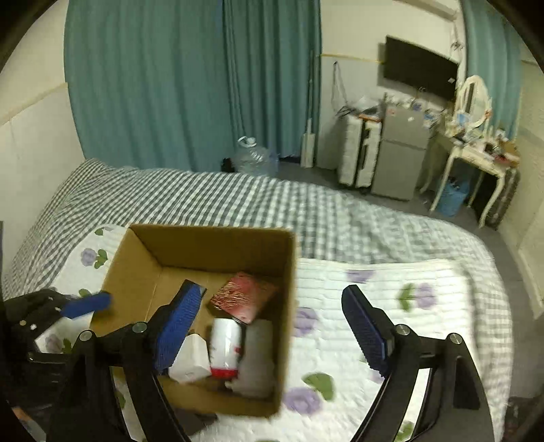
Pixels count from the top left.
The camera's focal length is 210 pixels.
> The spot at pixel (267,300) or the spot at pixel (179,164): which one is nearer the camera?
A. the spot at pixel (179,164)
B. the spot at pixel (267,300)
B.
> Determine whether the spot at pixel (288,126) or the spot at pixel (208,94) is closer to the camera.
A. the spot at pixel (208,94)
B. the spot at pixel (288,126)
A.
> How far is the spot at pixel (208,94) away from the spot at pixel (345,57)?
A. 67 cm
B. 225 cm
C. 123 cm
C.
